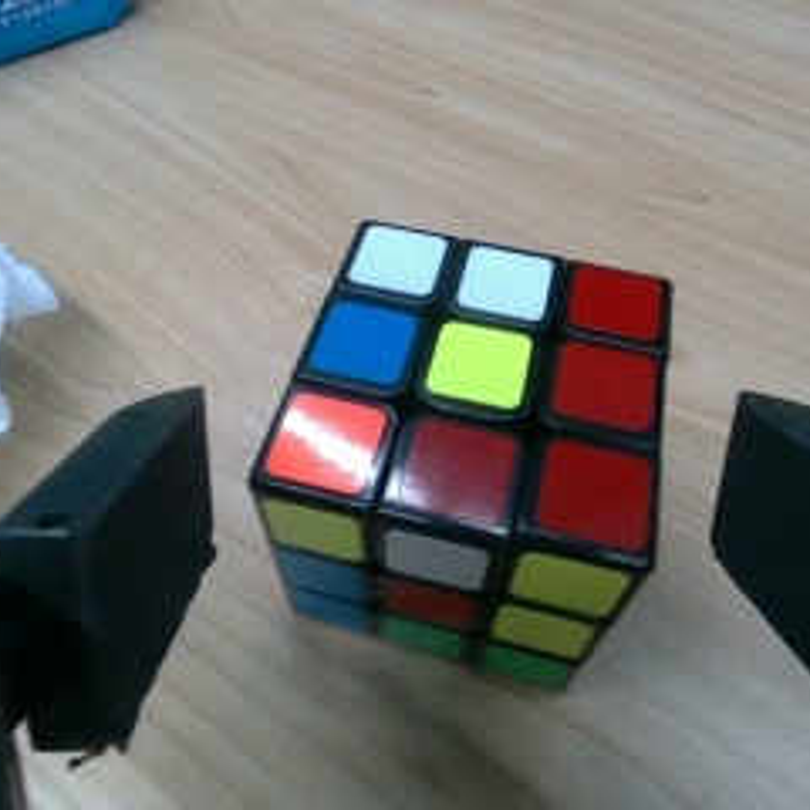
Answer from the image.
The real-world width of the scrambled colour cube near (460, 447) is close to 4.9 cm.
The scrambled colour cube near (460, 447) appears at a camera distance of 9.1 cm.
